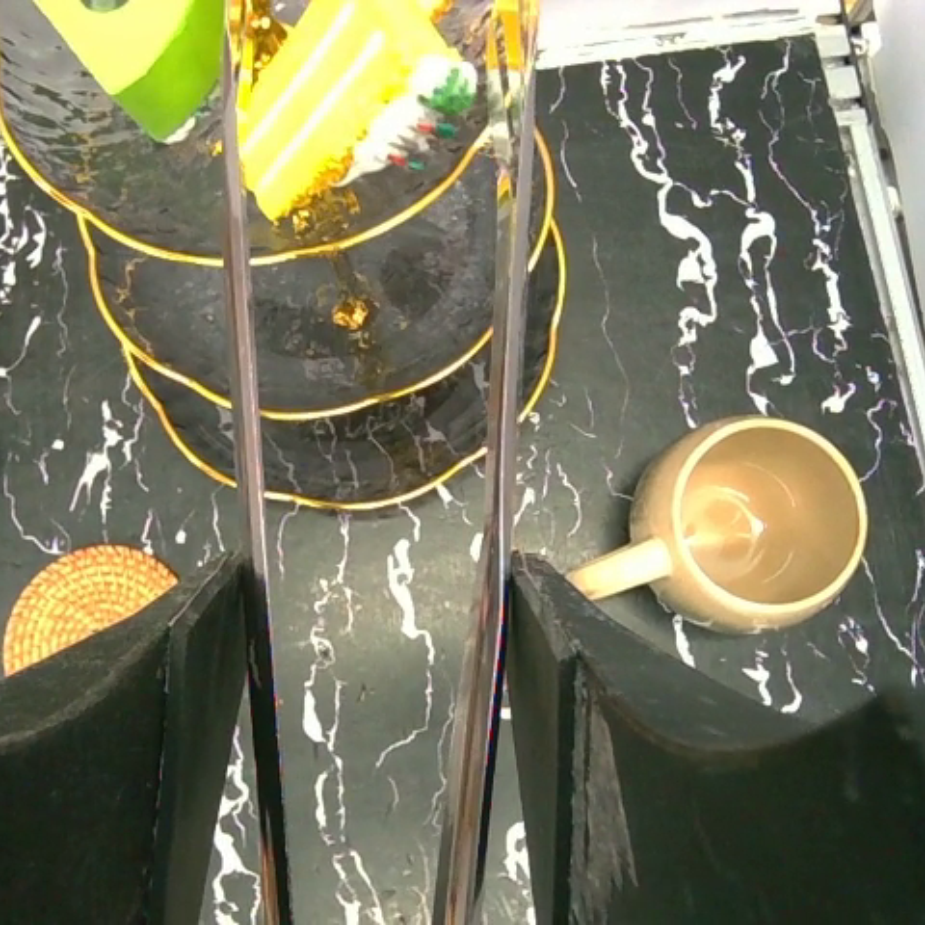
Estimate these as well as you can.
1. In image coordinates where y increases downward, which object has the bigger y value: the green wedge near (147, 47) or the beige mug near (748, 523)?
the beige mug
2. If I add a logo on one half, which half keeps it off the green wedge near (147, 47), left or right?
right
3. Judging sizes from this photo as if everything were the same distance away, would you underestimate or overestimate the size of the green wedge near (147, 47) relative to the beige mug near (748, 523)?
overestimate
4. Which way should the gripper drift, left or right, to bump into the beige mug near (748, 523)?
right
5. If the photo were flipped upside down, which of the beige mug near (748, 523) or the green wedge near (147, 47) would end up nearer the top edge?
the beige mug
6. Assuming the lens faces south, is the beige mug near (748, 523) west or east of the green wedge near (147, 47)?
west
